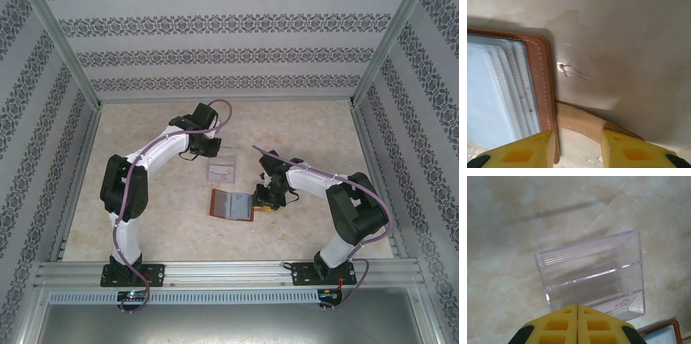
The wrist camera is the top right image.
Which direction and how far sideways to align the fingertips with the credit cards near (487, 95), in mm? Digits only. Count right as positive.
-54
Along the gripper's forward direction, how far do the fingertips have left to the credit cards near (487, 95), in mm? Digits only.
13
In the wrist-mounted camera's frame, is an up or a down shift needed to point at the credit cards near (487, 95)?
up
